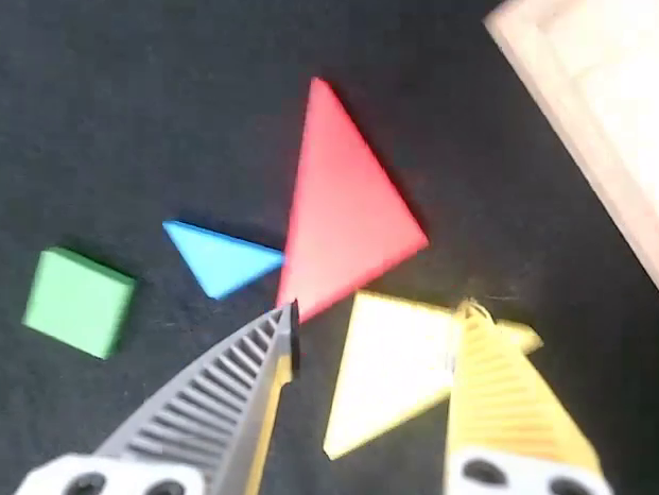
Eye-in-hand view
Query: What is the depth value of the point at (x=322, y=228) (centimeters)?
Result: 18.9 cm from the camera.
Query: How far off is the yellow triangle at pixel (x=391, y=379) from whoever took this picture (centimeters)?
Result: 19.3 cm, roughly.
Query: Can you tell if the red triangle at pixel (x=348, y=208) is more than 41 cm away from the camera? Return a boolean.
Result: false
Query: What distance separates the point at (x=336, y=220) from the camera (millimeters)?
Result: That's 188 mm.
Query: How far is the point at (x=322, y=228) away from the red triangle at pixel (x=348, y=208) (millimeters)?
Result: Estimated: 13 mm.
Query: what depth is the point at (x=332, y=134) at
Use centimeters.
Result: Close to 18.4 cm.
